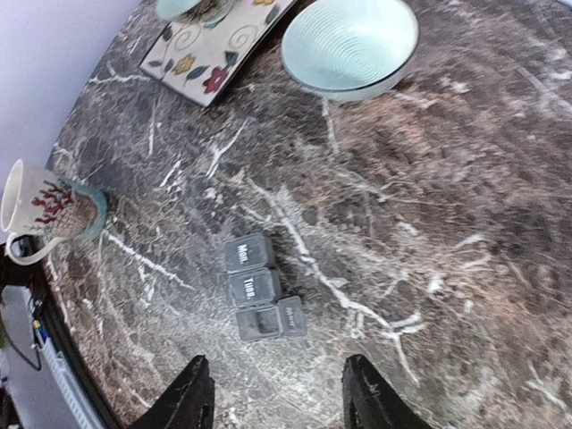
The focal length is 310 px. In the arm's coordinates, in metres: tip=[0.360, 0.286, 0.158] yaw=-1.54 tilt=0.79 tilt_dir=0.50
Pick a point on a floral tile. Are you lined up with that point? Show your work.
Floral tile: pixel (195, 58)
Where the gripper would land, going straight down: (356, 322)
Error right in the image ≈ -0.177 m
Error up in the image ≈ 0.309 m
Image right, in the arm's axes = (cos(yaw), sin(yaw)) = (cos(-1.54), sin(-1.54)) = (0.031, -1.000)
Image up, in the arm's axes = (-sin(yaw), cos(yaw)) = (1.000, 0.031)
Move = error right × image right + error up × image up = -0.177 × (0.031, -1.000) + 0.309 × (1.000, 0.031) = (0.304, 0.187) m
Target = tip + move = (0.360, 0.286) + (0.304, 0.187) = (0.664, 0.473) m
Length of the move = √(0.304² + 0.187²) = 0.357 m
Lined up (within 0.02 m)? 0.357 ≥ 0.02, so no
